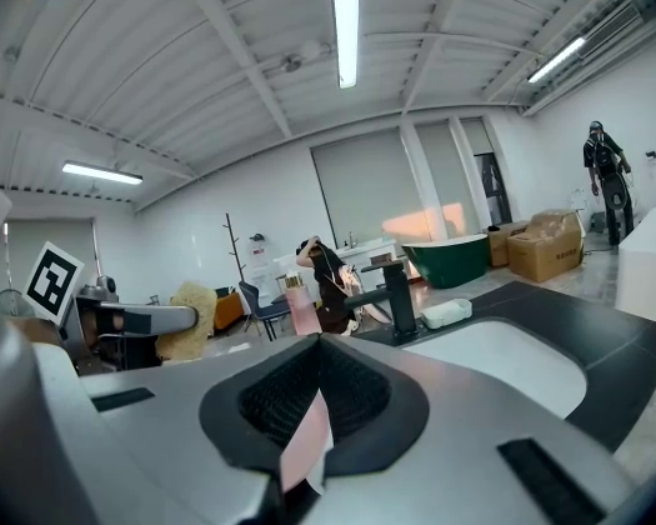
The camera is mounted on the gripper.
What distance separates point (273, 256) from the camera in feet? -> 9.8
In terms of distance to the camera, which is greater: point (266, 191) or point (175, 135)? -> point (266, 191)
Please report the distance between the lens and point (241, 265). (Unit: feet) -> 9.7
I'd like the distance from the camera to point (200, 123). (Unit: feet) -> 5.9
